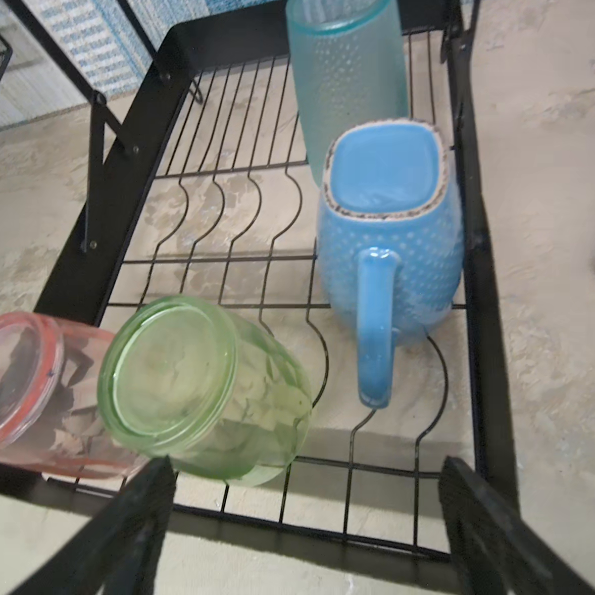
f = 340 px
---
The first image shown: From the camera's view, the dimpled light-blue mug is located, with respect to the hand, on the right.
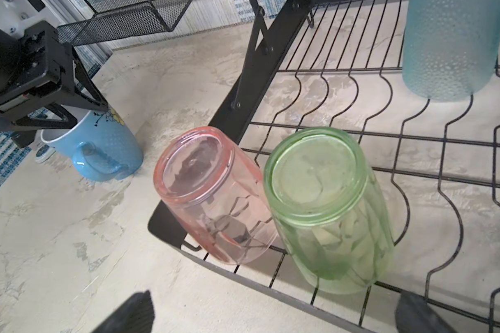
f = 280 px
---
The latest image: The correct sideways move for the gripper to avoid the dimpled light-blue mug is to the right.
